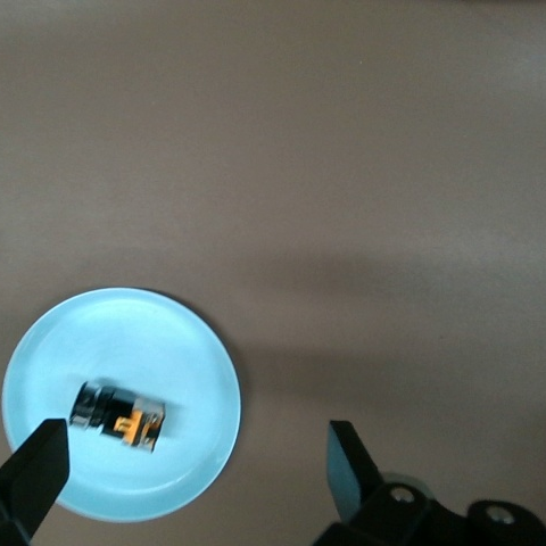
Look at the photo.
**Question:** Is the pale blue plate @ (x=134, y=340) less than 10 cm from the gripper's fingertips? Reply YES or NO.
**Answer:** NO

